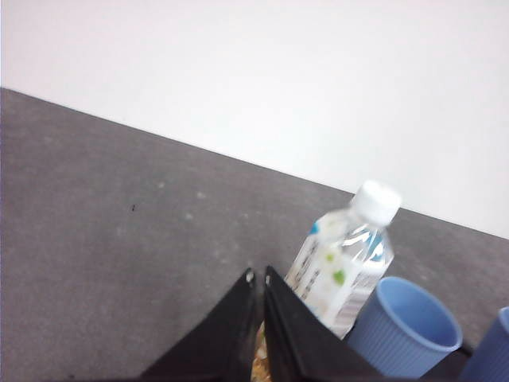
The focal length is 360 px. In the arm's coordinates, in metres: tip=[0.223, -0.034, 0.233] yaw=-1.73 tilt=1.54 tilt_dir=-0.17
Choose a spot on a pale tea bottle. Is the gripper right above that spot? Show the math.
Pale tea bottle: at (343, 255)
Where the gripper would land: below the picture
Error right in the picture ~ 0.076 m
Error up in the picture ~ 0.115 m
Picture right, in the arm's axes = (cos(yaw), sin(yaw)) = (cos(-1.73), sin(-1.73)) = (-0.159, -0.987)
Picture up, in the arm's axes = (-sin(yaw), cos(yaw)) = (0.987, -0.159)
Move = error right * picture right + error up * picture up = 0.076 * (-0.159, -0.987) + 0.115 * (0.987, -0.159) = (0.101, -0.093) m
Target = tip + move = (0.223, -0.034) + (0.101, -0.093) = (0.324, -0.127) m
Distance to move = sqrt(0.101**2 + (-0.093)**2) = 0.137 m
Lined up (within 0.02 m)? 0.137 >= 0.02, so no
